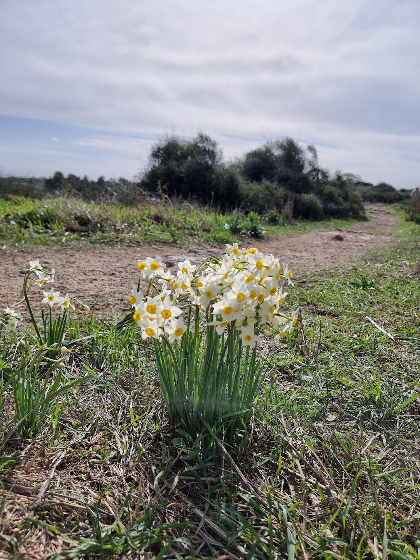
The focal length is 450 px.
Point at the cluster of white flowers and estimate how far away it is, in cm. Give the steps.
Position in the image: (216, 295)
Endpoints: (129, 300), (292, 283)
Span in the image = √((292 - 129)² + (300 - 283)²) = 164 px
True span ≈ 23.1 cm
Depth = focal length × true span / span in the image = 450 × 23.1 / 164 = 63.4 cm
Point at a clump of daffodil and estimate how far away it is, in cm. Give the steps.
Position in the image: (211, 332)
Endpoints: (193, 436), (227, 245)
Span in the image = √((227 - 193)² + (436 - 245)²) = 194 px
True span ≈ 30.0 cm
Depth = focal length × true span / span in the image = 450 × 30.0 / 194 = 69.6 cm
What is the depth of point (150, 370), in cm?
93.3
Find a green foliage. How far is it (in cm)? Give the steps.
Position in the image: (38, 390)
Endpoints: (27, 436), (46, 345)
Span in the image = √((46 - 27)² + (436 - 345)²) = 93 px
True span ≈ 14.7 cm
Depth = focal length × true span / span in the image = 450 × 14.7 / 93 = 71.1 cm
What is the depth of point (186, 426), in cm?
73.9
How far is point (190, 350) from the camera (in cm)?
72.4
